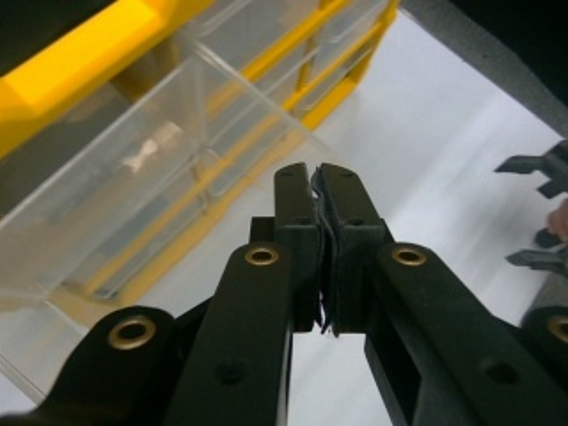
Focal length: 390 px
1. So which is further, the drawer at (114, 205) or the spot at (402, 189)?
the spot at (402, 189)
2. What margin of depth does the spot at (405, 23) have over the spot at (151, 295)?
around 14.2 cm
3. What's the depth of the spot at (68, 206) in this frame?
around 15.1 cm
